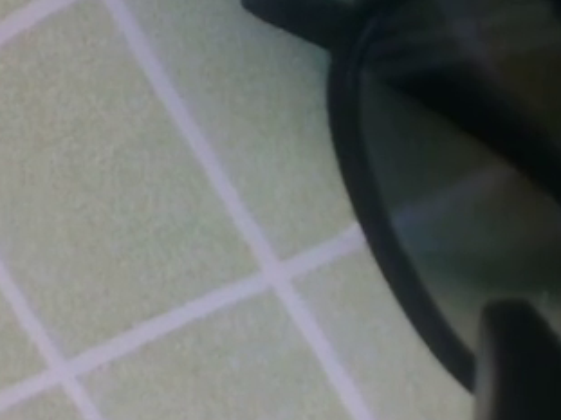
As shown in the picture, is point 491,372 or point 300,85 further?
point 300,85

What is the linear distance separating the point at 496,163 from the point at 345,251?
0.03m

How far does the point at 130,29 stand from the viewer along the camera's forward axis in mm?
157

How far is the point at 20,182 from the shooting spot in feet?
0.56

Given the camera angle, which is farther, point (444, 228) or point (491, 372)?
point (444, 228)

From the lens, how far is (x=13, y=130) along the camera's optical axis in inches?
6.59

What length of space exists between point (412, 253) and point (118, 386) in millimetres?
54

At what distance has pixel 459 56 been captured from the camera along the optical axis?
0.15 metres

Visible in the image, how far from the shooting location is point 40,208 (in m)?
0.17

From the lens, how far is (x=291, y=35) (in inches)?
5.96

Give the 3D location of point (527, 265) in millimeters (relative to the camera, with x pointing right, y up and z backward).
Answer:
(35, -8, -152)

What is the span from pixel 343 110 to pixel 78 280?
0.171 feet

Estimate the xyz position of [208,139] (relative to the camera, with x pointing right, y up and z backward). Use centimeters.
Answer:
(-1.1, 1.0, -16.0)

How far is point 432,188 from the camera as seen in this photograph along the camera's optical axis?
15.3 centimetres

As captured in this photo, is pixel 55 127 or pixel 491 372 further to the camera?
pixel 55 127

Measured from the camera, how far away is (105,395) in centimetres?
17.9

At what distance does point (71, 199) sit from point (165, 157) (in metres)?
0.02

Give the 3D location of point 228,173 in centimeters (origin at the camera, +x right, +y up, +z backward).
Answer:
(-0.8, 0.5, -16.1)

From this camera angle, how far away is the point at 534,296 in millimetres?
154

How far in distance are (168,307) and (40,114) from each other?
1.39 inches

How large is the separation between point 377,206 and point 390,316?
0.058 feet
